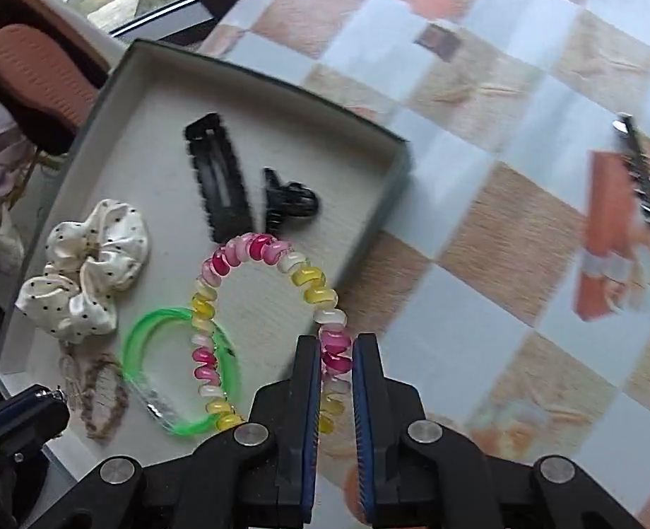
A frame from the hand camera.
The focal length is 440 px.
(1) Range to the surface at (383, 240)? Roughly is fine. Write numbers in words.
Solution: Twenty-three centimetres.
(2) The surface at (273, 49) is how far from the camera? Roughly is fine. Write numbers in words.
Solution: Twenty-six centimetres.
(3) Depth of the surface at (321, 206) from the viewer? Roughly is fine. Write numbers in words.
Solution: Twenty-four centimetres.
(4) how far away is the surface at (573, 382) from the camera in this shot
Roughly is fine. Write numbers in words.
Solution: Twenty centimetres.
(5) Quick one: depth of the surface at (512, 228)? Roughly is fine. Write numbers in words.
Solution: Twenty-one centimetres.
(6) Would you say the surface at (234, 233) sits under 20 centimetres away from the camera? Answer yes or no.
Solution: No.
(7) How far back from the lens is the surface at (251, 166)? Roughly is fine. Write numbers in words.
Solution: Twenty-five centimetres.
